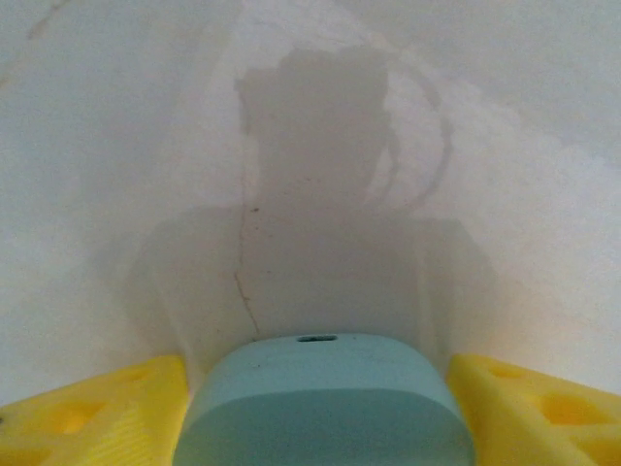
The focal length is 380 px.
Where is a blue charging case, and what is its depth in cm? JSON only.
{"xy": [345, 398], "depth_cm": 6.6}
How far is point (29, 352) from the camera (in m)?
0.092
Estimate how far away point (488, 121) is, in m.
0.077
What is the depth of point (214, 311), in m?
0.089
